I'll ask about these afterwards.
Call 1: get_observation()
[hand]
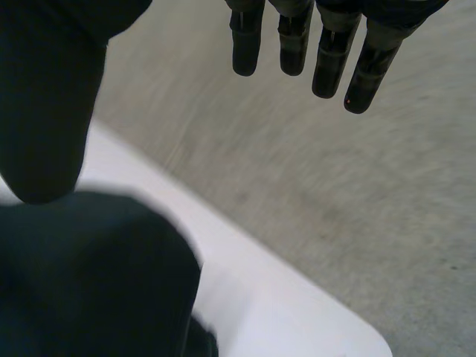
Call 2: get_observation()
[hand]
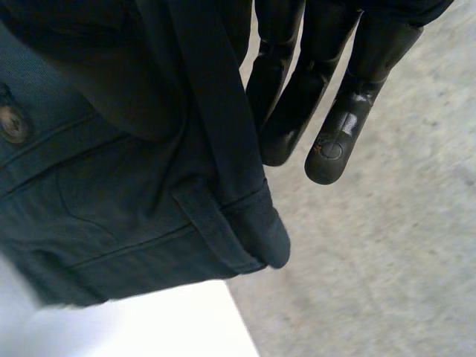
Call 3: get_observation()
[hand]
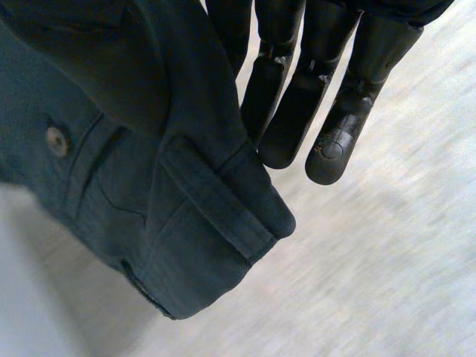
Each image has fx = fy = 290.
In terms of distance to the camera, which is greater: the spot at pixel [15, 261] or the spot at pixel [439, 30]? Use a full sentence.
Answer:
Given the spot at pixel [15, 261] and the spot at pixel [439, 30], the farther one from the lens is the spot at pixel [439, 30].
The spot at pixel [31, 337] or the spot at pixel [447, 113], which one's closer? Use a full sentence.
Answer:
Of the spot at pixel [447, 113] and the spot at pixel [31, 337], nearest the camera position is the spot at pixel [31, 337].
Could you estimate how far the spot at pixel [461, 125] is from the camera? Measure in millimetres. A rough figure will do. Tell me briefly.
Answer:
The depth of the spot at pixel [461, 125] is 530 millimetres.
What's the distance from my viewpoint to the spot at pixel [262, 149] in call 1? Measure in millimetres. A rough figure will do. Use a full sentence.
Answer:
Relative to the camera, the spot at pixel [262, 149] in call 1 sits at a depth of 660 millimetres.
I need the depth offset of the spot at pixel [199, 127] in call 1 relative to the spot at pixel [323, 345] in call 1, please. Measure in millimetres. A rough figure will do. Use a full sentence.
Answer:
The spot at pixel [199, 127] in call 1 is more remote from the camera than the spot at pixel [323, 345] in call 1 by 178 millimetres.
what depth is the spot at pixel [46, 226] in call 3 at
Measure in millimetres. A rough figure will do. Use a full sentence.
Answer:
Measured from the camera, the spot at pixel [46, 226] in call 3 is 534 millimetres away.
